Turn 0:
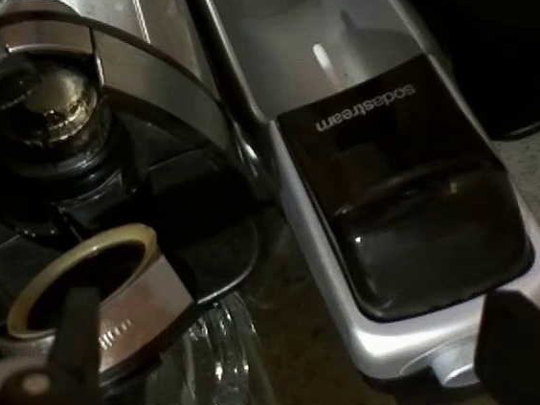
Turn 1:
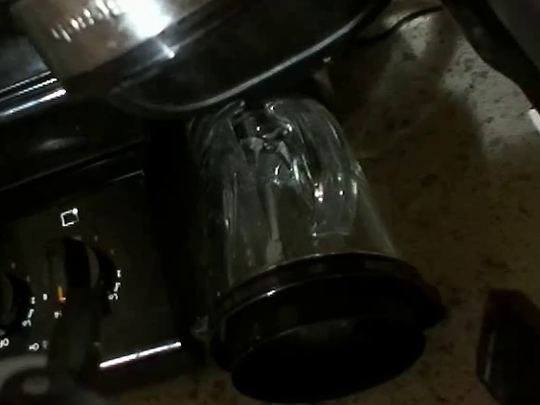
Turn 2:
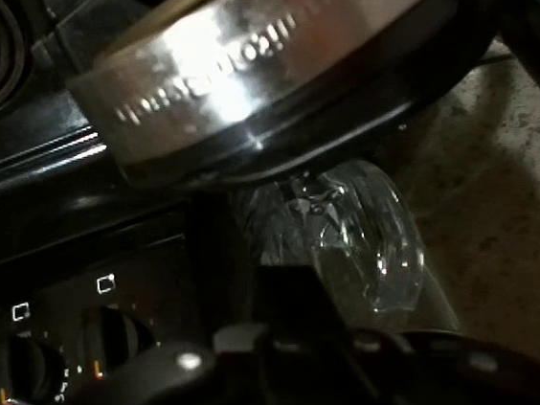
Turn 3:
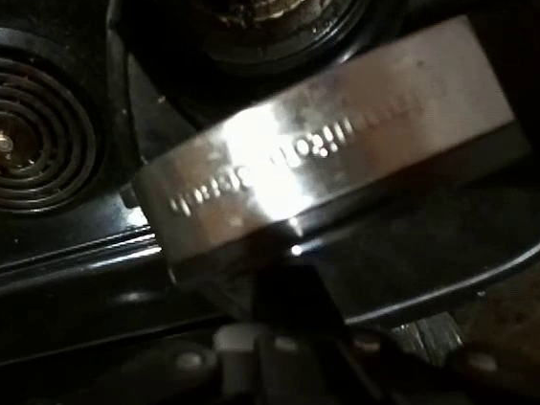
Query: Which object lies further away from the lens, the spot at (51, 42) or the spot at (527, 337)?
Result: spot at (527, 337)
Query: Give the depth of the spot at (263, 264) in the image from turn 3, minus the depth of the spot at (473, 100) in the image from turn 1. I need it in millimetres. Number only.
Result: -533
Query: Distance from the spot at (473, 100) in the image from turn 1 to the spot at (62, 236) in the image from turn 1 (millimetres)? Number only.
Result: 396
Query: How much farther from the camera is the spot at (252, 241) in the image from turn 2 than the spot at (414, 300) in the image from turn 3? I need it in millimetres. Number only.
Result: 252
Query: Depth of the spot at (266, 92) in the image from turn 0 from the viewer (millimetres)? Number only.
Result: 451
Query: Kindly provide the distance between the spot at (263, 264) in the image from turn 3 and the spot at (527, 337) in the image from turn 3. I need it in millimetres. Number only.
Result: 535
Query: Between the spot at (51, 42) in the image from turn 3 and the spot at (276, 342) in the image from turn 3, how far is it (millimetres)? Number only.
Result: 427
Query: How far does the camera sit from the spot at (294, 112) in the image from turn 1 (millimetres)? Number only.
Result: 499
